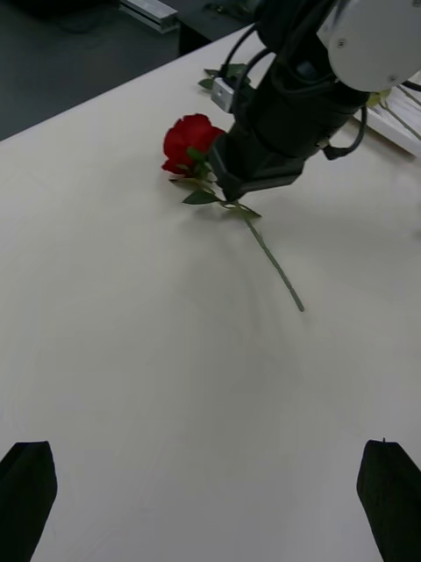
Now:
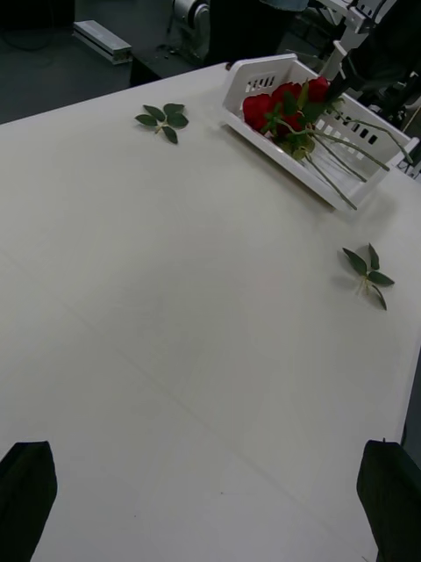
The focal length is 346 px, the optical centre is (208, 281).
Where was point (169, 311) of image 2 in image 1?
[251, 271]
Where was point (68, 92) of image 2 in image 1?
[121, 69]
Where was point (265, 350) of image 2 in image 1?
[349, 307]
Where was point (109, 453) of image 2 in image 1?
[208, 401]
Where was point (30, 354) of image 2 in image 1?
[130, 314]
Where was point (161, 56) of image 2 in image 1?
[209, 17]
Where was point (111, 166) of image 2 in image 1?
hidden
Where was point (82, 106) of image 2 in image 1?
[147, 78]
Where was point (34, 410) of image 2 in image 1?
[140, 363]
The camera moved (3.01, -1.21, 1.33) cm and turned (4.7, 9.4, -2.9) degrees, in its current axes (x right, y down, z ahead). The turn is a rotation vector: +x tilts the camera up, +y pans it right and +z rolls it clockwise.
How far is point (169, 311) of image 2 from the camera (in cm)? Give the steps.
Same point in image 1: (251, 271)
Lens distortion: small
With the camera's turn undone = (251, 271) rotated by (-4.7, -9.4, 2.9) degrees = (194, 300)
Shift in x = 194 - 169 = 25 px
Pixels from centre = 194 - 208 = -14 px
Depth = (focal length * move right - pixels from centre * move ahead) / shift = (346 * 3.01 - (-14) * 1.33) / 25 = (1041.46 - (-18.62)) / 25 = 1060.08 / 25 = 42.4 cm
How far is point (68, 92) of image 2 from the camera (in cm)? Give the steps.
Same point in image 1: (121, 69)
Lens distortion: small
With the camera's turn undone = (121, 69) rotated by (-4.7, -9.4, 2.9) degrees = (74, 91)
Shift in x = 74 - 68 = 6 px, too small to triangulate
Depth ~ 200.2 cm
